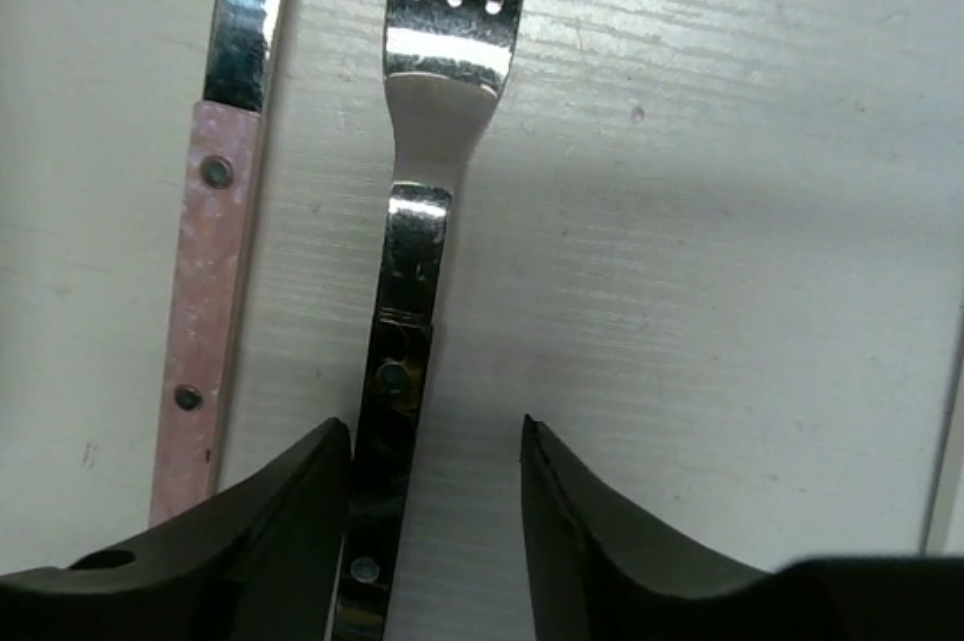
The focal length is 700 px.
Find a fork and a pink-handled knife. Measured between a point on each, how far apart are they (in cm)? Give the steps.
Fork: pixel (450, 36), depth ≈ 12.8 cm
Pink-handled knife: pixel (229, 119), depth ≈ 12.8 cm
Offset across the image ≈ 4.4 cm
Depth offset = 12.8 - 12.8 = 0.0 cm
Distance = √(offset across the image² + depth offset²) = √(4.4² + 0.0²) = 4.4 cm
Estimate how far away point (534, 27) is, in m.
0.127
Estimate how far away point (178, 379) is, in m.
0.144
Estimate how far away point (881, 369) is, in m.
0.144
